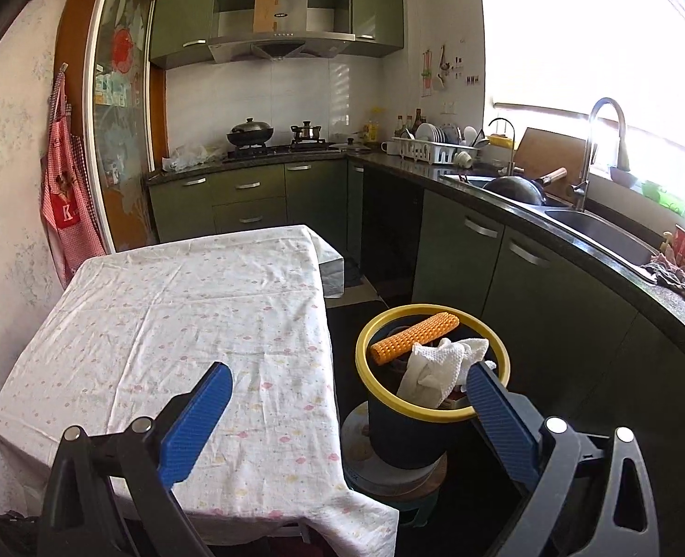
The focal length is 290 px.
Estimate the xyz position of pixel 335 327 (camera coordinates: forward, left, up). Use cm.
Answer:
(142.8, 3.8, -24.8)

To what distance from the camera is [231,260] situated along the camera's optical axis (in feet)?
1.780

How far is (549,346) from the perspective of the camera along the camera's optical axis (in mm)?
527

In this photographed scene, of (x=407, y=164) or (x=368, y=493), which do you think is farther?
(x=407, y=164)

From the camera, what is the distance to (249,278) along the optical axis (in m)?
0.481

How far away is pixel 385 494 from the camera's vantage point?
45.4cm

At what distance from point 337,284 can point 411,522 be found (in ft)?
2.375

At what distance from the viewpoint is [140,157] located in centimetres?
129.6

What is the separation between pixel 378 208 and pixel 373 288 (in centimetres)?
54.5

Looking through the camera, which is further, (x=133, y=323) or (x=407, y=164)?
(x=407, y=164)

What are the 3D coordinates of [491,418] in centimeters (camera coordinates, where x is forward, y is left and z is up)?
(8.0, -5.2, -4.8)

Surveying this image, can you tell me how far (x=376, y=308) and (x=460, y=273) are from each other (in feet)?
2.503

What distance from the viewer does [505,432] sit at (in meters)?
0.070

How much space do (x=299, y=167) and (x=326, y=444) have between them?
5.399 ft

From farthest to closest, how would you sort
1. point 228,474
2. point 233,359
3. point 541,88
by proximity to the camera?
point 541,88, point 233,359, point 228,474

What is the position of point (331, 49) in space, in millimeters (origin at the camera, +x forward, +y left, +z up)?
(1530, 86, 1616)

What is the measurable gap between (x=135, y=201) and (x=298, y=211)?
1017mm

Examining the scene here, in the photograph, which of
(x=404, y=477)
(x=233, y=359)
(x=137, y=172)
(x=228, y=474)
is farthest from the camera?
(x=137, y=172)

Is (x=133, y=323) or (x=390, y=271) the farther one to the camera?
(x=390, y=271)

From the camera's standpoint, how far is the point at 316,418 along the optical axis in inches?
9.84

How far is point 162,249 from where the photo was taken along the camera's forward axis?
55.9 cm

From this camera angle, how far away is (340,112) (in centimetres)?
197.9

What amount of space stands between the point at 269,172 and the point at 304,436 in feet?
5.319
